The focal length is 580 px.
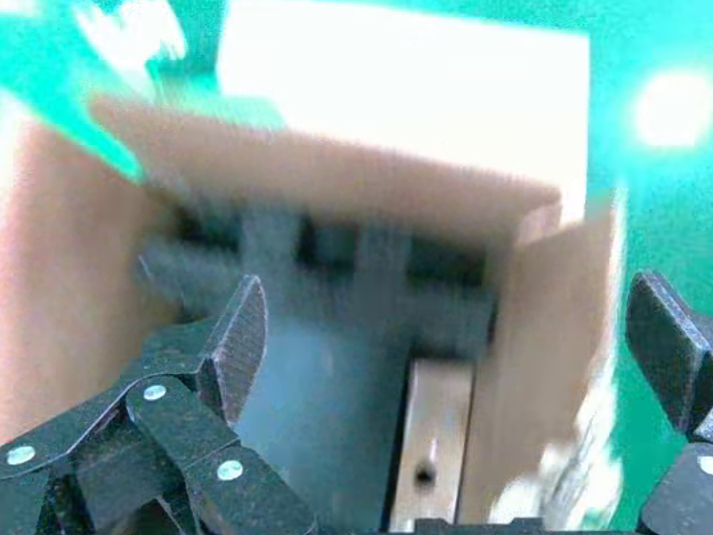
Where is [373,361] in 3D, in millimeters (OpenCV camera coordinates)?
(14, 71, 444)

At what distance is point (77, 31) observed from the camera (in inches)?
18.02

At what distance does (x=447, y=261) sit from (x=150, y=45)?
28.1cm

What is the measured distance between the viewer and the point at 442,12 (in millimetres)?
453

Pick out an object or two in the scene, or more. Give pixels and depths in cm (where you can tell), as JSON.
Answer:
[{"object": "box", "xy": [428, 437], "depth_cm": 44.0}, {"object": "carton", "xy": [347, 172]}]

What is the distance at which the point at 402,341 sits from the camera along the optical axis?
17.01 inches

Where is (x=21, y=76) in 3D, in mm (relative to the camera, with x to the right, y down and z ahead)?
(-251, -144, 458)

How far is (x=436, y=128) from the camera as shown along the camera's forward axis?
0.45 m

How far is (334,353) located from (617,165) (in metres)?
0.27

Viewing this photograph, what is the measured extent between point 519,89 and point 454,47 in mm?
62

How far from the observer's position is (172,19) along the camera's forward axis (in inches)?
17.97

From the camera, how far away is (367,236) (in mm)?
419

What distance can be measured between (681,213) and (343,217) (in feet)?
0.91

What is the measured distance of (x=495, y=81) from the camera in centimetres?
45.0

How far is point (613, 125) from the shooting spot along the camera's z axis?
452mm
